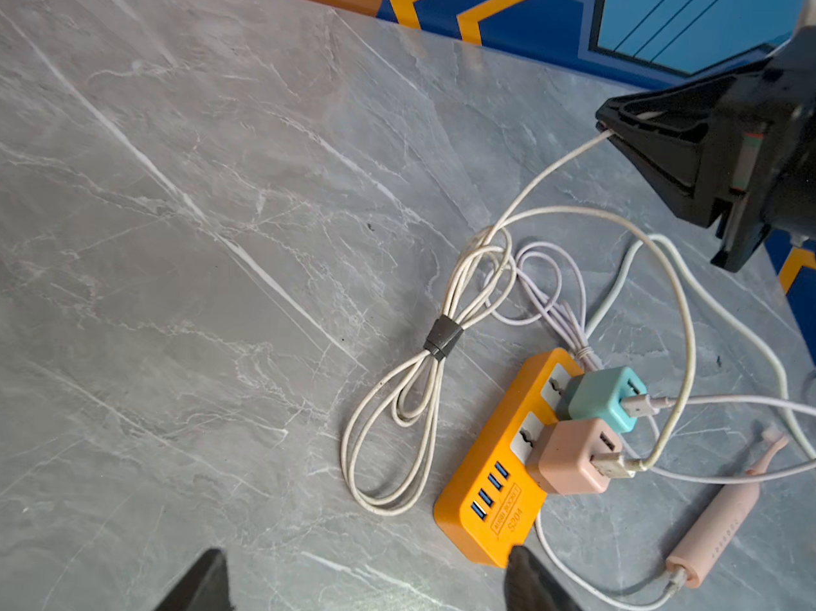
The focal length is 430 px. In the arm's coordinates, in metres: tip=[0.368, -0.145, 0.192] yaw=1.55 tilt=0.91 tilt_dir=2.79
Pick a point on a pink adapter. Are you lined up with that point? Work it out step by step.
Pink adapter: at (576, 457)
Spot straight below the gripper: (249, 531)
Offset right in the image ≈ 0.179 m
Offset up in the image ≈ 0.038 m
Image right, in the arm's axes = (cos(yaw), sin(yaw)) = (cos(1.55), sin(1.55)) = (0.021, 1.000)
Image up, in the arm's axes = (-sin(yaw), cos(yaw)) = (-1.000, 0.021)
Move = offset right · image right + offset up · image up = 0.179 · (0.021, 1.000) + 0.038 · (-1.000, 0.021) = (-0.034, 0.180) m
Target = tip + move = (0.368, -0.145) + (-0.034, 0.180) = (0.334, 0.035) m
Distance to move = √((-0.034)² + 0.180²) = 0.183 m
Lined up (within 0.02 m)? 0.183 ≥ 0.02, so no
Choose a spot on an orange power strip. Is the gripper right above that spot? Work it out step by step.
Orange power strip: at (494, 488)
Spot straight below the gripper: (249, 531)
Offset right in the image ≈ 0.150 m
Offset up in the image ≈ 0.022 m
Image right, in the arm's axes = (cos(yaw), sin(yaw)) = (cos(1.55), sin(1.55)) = (0.021, 1.000)
Image up, in the arm's axes = (-sin(yaw), cos(yaw)) = (-1.000, 0.021)
Move = offset right · image right + offset up · image up = 0.150 · (0.021, 1.000) + 0.022 · (-1.000, 0.021) = (-0.019, 0.150) m
Target = tip + move = (0.368, -0.145) + (-0.019, 0.150) = (0.349, 0.005) m
Distance to move = √((-0.019)² + 0.150²) = 0.151 m
Lined up (within 0.02 m)? 0.151 ≥ 0.02, so no
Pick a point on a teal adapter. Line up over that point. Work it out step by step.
Teal adapter: at (603, 399)
Spot straight below the gripper: (249, 531)
Offset right in the image ≈ 0.213 m
Offset up in the image ≈ 0.073 m
Image right, in the arm's axes = (cos(yaw), sin(yaw)) = (cos(1.55), sin(1.55)) = (0.021, 1.000)
Image up, in the arm's axes = (-sin(yaw), cos(yaw)) = (-1.000, 0.021)
Move = offset right · image right + offset up · image up = 0.213 · (0.021, 1.000) + 0.073 · (-1.000, 0.021) = (-0.069, 0.215) m
Target = tip + move = (0.368, -0.145) + (-0.069, 0.215) = (0.299, 0.070) m
Distance to move = √((-0.069)² + 0.215²) = 0.226 m
Lined up to begin with (within 0.02 m)? 0.226 ≥ 0.02, so no
